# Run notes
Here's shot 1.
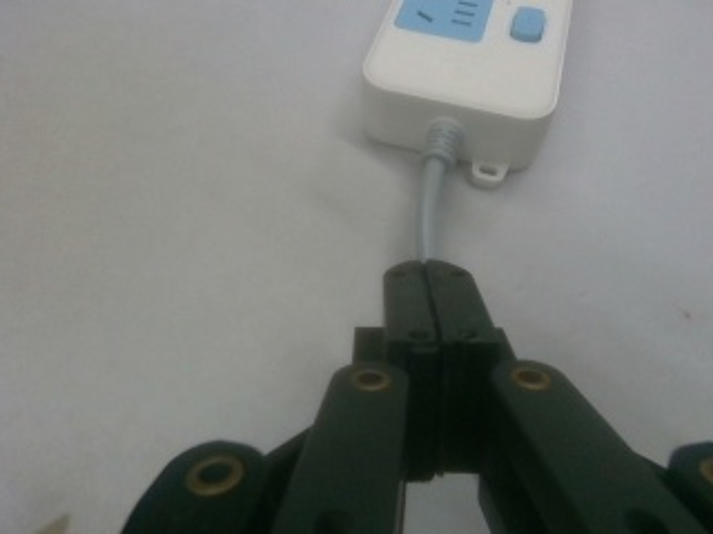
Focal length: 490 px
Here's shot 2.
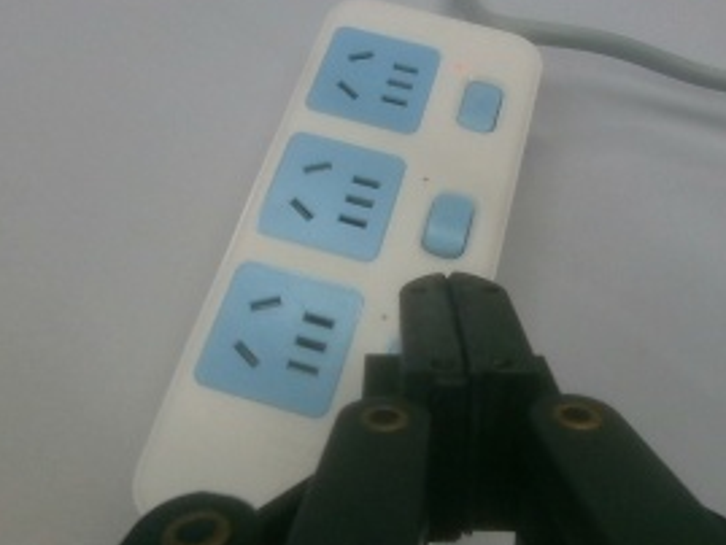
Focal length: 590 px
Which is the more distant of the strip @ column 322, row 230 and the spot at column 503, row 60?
The spot at column 503, row 60
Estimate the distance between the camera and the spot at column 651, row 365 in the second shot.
17.6cm
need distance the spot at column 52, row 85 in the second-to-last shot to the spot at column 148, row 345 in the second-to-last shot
13.5cm
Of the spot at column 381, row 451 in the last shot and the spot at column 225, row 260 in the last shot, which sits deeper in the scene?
The spot at column 225, row 260 in the last shot
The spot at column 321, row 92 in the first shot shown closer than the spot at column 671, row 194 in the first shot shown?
No
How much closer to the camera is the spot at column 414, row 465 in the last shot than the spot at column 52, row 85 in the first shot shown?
15.0cm
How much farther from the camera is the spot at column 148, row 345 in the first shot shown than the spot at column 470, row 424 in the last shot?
7.5cm
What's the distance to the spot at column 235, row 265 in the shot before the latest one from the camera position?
16.8cm
